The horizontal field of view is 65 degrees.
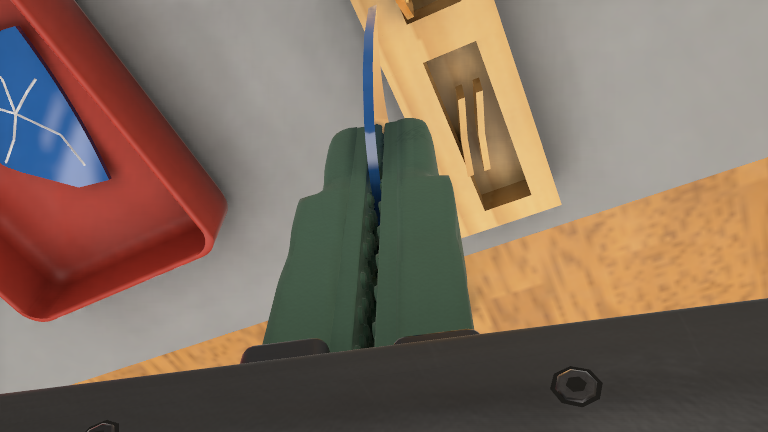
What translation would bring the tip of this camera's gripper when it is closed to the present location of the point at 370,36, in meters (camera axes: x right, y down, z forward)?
(-0.003, -0.024, -0.024)

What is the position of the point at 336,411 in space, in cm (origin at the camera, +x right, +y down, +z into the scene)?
(-0.5, 2.0, 6.1)

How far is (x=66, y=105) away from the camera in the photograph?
0.746ft

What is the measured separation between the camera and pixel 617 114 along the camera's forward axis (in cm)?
23.3

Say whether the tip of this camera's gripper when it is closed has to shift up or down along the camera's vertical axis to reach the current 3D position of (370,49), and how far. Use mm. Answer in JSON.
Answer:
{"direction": "up", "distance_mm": 20}

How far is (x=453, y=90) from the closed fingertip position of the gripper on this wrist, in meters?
0.081

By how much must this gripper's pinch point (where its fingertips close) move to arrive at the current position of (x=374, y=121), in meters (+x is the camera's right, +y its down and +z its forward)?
(-0.002, -0.005, -0.030)

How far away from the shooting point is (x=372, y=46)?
4.96 inches

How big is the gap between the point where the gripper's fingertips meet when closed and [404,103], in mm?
65

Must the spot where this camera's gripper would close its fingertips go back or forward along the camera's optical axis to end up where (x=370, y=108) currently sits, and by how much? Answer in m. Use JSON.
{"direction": "back", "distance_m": 0.030}

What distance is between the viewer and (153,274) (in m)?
0.243

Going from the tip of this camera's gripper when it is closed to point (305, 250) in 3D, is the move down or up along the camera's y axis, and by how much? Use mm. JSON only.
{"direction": "down", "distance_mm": 21}

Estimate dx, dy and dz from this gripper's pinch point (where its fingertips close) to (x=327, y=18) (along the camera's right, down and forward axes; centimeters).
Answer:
(-2.0, -5.5, 6.2)

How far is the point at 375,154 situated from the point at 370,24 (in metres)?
0.032

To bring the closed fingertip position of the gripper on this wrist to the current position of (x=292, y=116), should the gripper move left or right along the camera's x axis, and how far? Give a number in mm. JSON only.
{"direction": "left", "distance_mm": 36}

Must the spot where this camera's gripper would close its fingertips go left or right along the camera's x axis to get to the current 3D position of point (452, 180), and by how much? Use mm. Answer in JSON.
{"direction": "right", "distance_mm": 26}

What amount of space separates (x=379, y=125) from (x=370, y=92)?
14mm

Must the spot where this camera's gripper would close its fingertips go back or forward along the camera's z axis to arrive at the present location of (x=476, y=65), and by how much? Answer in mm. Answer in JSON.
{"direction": "forward", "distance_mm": 64}

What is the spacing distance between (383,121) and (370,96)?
0.087 feet

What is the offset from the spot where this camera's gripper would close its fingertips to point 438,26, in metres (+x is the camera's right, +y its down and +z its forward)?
(0.017, -0.047, 0.045)
